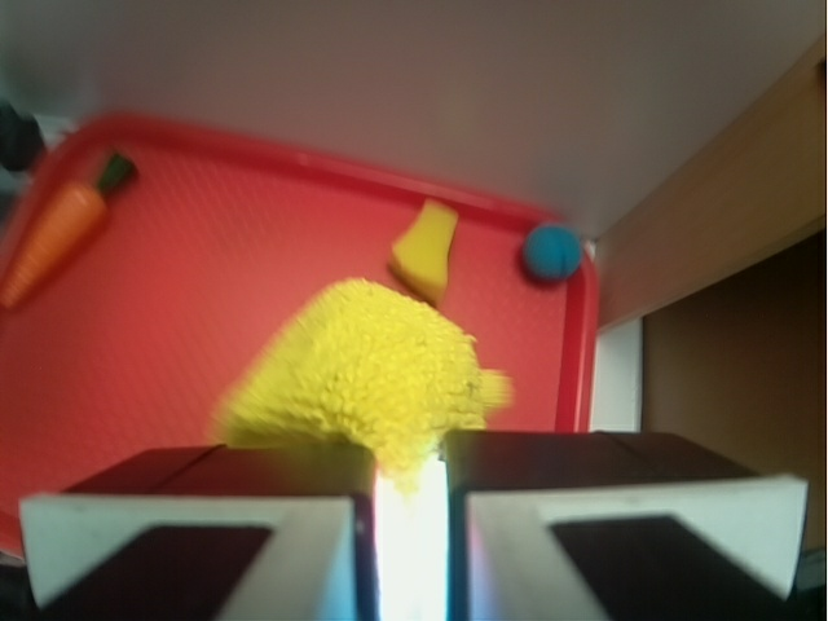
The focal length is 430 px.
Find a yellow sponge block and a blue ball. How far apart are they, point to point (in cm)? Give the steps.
Yellow sponge block: at (421, 251), depth ≈ 29.2 cm
Blue ball: at (550, 246), depth ≈ 29.2 cm
Difference in the image plane ≈ 8.9 cm
Depth difference = 29.2 − 29.2 = 0.0 cm
Total distance = √(difference in the image plane² + depth difference²) = √(8.9² + 0.0²) = 8.9 cm
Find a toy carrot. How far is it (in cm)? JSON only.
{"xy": [73, 214], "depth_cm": 29.0}
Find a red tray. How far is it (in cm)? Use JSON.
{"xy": [230, 227], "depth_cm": 31.2}
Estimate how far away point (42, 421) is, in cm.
26.3
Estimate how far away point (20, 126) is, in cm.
30.4
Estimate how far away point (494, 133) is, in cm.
27.4
